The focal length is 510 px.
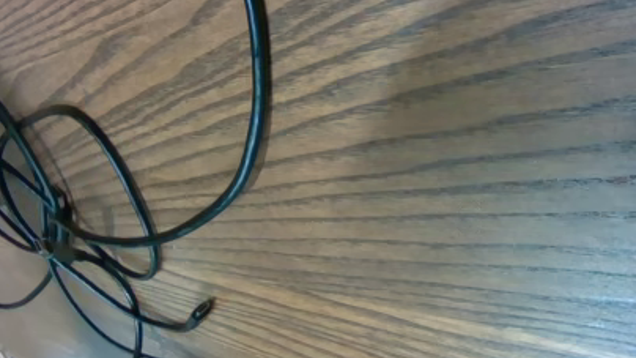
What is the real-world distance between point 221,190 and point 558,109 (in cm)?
14.2

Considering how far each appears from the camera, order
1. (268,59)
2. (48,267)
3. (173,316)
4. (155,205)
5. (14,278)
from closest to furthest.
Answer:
1. (268,59)
2. (155,205)
3. (173,316)
4. (48,267)
5. (14,278)

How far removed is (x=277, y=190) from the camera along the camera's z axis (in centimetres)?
19.5

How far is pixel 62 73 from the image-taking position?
0.830 ft

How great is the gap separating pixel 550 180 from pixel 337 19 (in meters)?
0.070

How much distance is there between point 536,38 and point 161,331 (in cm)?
31.8

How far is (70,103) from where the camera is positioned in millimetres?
265

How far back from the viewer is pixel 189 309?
303mm

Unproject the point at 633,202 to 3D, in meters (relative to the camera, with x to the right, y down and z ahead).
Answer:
(0.073, 0.005, 0.115)

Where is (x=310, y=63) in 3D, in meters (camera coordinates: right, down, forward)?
(-0.002, -0.034, 0.155)

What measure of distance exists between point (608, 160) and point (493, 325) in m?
0.069

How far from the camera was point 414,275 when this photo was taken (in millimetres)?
171

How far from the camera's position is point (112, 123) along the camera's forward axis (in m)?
0.247

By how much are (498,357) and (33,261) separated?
0.440m

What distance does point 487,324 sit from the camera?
16.1cm

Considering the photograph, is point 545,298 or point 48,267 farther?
point 48,267

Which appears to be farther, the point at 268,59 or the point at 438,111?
the point at 268,59

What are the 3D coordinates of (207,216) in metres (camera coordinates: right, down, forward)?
(-0.050, 0.017, 0.231)

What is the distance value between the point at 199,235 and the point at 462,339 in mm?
136

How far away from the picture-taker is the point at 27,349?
2.369 feet

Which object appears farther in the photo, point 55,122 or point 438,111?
point 55,122

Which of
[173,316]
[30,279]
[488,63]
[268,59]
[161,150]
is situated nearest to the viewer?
[488,63]

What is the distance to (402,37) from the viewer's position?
13.2 centimetres
